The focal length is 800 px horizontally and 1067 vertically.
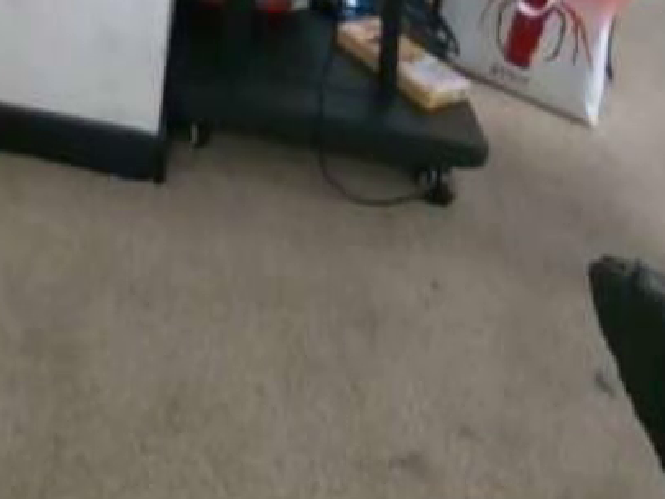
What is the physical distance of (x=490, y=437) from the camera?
778 mm

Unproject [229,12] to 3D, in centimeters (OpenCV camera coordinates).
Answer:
(-12.7, -21.7, 97.1)

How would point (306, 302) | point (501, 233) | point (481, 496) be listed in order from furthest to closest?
point (501, 233) → point (306, 302) → point (481, 496)

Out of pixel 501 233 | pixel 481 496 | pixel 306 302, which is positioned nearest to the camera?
pixel 481 496

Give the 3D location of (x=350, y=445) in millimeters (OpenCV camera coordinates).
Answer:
(14, 131, 718)

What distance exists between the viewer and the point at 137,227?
857 mm

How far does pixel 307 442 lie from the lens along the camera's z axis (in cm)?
70.3

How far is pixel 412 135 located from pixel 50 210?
1.463 feet

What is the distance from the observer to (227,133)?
3.462ft

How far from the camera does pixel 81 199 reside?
33.96 inches

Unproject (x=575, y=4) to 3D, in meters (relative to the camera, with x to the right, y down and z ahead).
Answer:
(0.363, -0.280, 1.299)

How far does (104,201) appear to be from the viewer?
87.4cm

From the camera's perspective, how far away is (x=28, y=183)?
861mm

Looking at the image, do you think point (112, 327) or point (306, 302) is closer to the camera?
point (112, 327)

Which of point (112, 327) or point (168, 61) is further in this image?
point (168, 61)

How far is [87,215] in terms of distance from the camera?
2.778ft

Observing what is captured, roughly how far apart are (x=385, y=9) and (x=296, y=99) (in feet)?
0.449

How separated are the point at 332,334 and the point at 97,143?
0.321m

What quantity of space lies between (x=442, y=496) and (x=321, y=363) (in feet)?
0.489

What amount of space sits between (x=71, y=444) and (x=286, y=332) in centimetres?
24.6

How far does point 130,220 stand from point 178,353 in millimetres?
177

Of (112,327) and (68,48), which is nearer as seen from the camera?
(112,327)

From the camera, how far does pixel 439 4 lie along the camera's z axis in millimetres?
1410
